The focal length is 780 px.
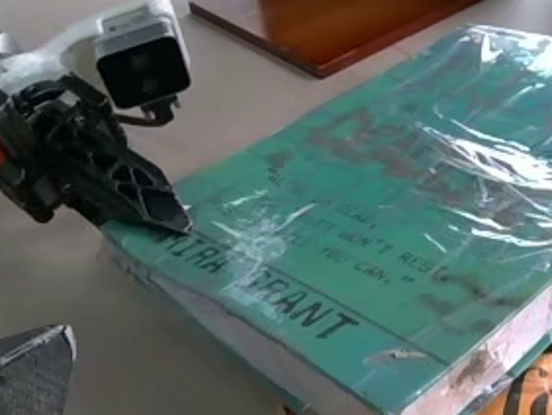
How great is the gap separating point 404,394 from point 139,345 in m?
0.15

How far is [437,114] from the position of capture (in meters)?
0.36

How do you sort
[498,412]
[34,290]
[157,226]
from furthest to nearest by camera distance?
1. [34,290]
2. [157,226]
3. [498,412]

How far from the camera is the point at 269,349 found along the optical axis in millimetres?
257

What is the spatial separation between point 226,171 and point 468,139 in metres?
0.11

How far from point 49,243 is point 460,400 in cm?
24.5

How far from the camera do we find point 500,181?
0.31m

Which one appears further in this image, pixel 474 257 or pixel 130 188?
pixel 130 188

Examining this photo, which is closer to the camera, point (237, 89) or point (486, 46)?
point (486, 46)

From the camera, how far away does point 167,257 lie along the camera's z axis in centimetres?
30.6

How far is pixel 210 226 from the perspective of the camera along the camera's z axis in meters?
0.32

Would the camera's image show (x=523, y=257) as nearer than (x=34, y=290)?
Yes

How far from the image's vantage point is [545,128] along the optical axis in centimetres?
33.1

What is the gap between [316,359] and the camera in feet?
0.78

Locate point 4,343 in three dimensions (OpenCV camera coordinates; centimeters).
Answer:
(-3.2, 1.6, 9.1)

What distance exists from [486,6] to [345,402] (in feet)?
1.26

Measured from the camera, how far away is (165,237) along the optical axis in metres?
0.32

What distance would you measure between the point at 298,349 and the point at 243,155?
140 millimetres

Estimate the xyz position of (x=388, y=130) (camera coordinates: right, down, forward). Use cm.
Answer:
(5.2, -3.5, 35.9)

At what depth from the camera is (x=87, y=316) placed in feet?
1.17

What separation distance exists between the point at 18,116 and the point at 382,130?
0.16m

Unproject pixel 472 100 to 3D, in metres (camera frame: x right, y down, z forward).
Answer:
(0.092, -0.049, 0.364)

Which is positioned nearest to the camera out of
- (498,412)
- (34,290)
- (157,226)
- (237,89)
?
(498,412)
